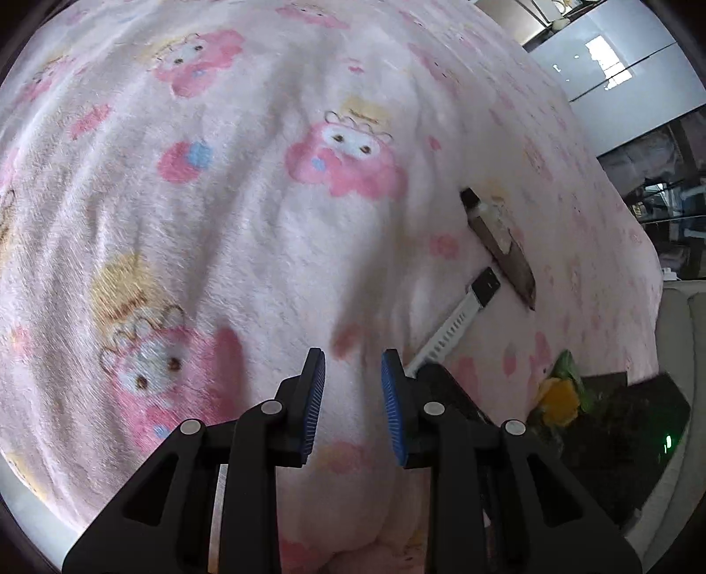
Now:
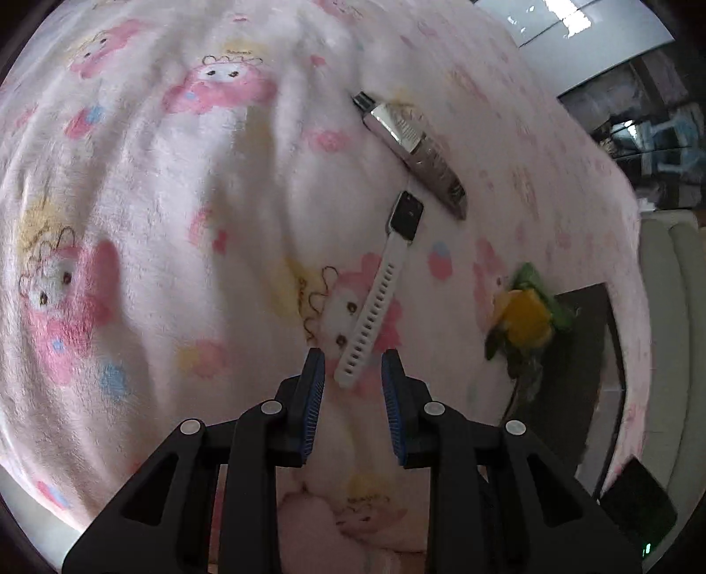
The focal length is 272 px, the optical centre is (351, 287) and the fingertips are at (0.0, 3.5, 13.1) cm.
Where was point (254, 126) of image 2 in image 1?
[392, 227]
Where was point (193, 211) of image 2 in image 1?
[337, 320]
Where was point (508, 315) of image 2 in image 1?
[547, 399]
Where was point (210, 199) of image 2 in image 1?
[355, 310]
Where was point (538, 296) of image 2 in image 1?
[572, 385]
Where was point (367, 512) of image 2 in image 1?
[413, 554]
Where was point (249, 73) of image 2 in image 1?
[383, 156]
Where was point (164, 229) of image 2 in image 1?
[302, 331]
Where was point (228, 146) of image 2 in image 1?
[373, 253]
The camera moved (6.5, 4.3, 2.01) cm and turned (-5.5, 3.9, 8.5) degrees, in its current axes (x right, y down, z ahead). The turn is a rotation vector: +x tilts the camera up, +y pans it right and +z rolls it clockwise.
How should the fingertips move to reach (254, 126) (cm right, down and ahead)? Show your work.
Match in image 1: (392, 227)
Lens distortion: too large to triangulate
Depth: about 13.8 cm
Right of the camera: about -5.9 cm
Down from the camera: about -9.9 cm
Offset = (right, down, depth) - fingertips = (-5.9, -9.9, 13.8) - (0.0, 3.5, 13.1) = (-5.9, -13.4, 0.7) cm
Is that point where the fingertips would close? no
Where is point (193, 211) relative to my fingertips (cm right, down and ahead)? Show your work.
Match in image 1: (337, 320)
Lens distortion: too large to triangulate
Depth: about 11.8 cm
Right of the camera: about -8.1 cm
Down from the camera: about -3.9 cm
Offset = (right, down, depth) - fingertips = (-8.1, -3.9, 11.8) - (0.0, 3.5, 13.1) = (-8.1, -7.4, -1.3) cm
Is that point where the fingertips would close? no
